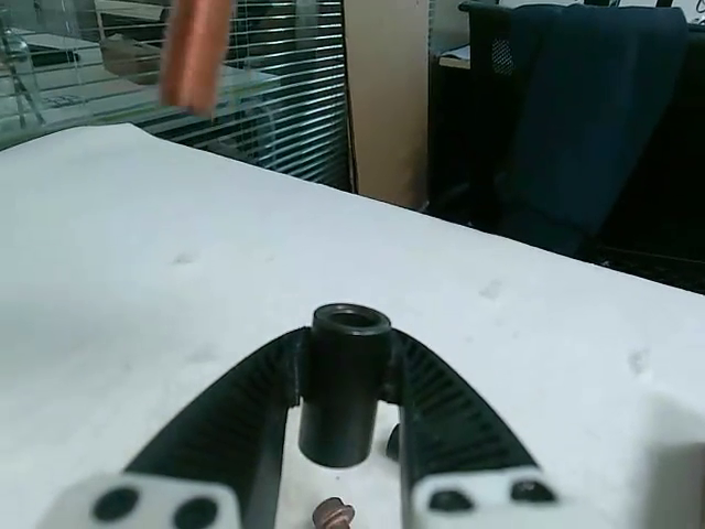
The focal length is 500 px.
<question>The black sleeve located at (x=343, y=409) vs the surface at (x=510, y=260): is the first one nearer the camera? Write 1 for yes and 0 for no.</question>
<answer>1</answer>
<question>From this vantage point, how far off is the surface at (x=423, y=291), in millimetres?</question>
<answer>373 millimetres</answer>
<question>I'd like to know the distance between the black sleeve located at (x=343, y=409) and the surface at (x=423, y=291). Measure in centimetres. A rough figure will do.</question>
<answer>26 centimetres</answer>
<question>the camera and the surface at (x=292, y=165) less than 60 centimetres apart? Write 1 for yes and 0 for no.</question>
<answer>0</answer>
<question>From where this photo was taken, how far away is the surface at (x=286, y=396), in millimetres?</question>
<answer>107 millimetres</answer>
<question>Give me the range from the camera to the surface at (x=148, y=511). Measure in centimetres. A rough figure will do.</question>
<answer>7 centimetres</answer>
